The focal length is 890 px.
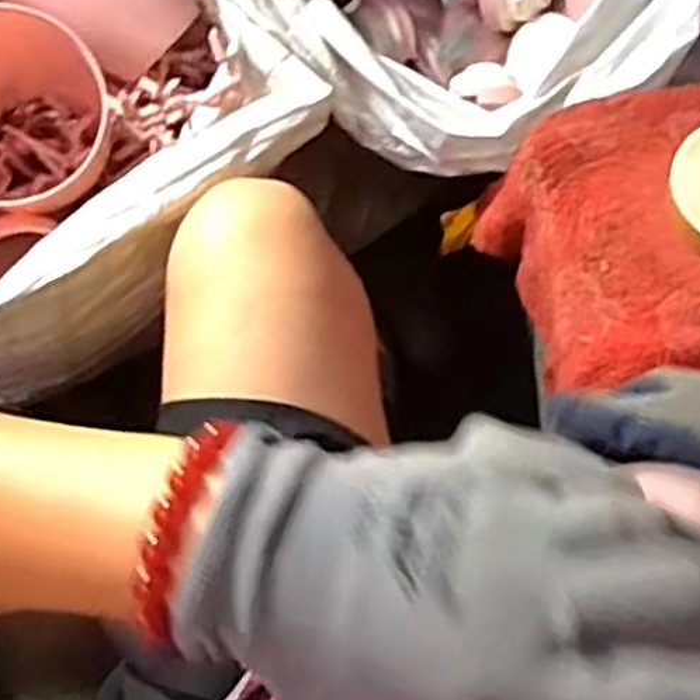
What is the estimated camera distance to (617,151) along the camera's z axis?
23.88 inches

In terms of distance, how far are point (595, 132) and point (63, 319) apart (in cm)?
39.8

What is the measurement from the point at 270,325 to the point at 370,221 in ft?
1.72

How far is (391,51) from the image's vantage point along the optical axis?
74.6 cm

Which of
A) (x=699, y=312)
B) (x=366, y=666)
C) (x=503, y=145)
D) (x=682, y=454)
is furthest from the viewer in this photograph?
(x=503, y=145)

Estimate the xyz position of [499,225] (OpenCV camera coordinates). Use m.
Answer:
(0.119, -0.099, 0.690)

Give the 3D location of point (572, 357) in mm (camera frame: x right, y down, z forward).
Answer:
(148, 5, 583)

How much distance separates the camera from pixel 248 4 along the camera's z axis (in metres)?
0.67

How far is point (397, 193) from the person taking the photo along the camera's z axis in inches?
41.12

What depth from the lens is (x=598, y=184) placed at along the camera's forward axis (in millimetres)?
598

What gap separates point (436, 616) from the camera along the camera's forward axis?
236 millimetres

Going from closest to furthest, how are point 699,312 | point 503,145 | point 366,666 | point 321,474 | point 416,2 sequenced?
point 366,666 → point 321,474 → point 699,312 → point 503,145 → point 416,2

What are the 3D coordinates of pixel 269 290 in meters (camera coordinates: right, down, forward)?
(-0.048, -0.037, 0.539)

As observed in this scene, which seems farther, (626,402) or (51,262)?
(51,262)

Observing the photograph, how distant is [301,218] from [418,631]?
0.37m

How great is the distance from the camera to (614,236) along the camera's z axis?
587 mm

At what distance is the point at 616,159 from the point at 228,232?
0.28 metres

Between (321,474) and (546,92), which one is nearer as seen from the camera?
(321,474)

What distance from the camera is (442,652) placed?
0.23m

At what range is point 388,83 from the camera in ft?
2.13

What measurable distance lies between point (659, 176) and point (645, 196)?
0.061ft

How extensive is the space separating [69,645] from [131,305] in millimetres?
300

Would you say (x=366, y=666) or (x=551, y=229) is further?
(x=551, y=229)
